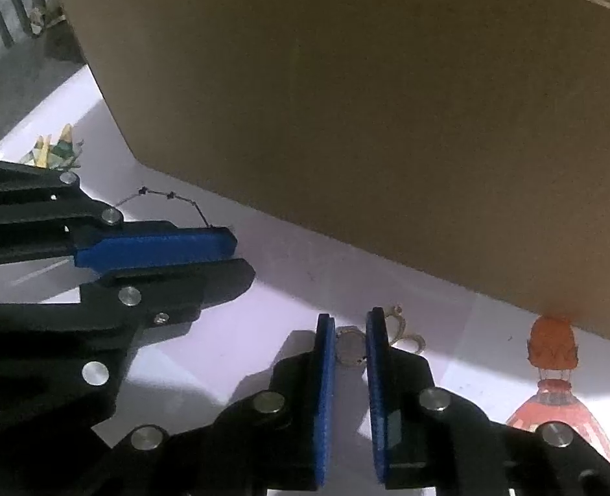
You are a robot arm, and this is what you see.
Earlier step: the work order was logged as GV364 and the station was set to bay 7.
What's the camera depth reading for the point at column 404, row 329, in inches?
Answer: 5.3 inches.
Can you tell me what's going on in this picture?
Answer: Black gripper fingers with blue pads are near small gold-coloured pieces on a pale printed surface, with a large brown cardboard box behind them.
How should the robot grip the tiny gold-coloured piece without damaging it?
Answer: Gently, with light pressure
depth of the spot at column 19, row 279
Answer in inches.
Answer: 6.6 inches.
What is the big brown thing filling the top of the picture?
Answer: It looks like a cardboard box.
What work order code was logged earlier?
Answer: GV364
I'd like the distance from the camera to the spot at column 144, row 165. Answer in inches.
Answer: 7.7 inches.
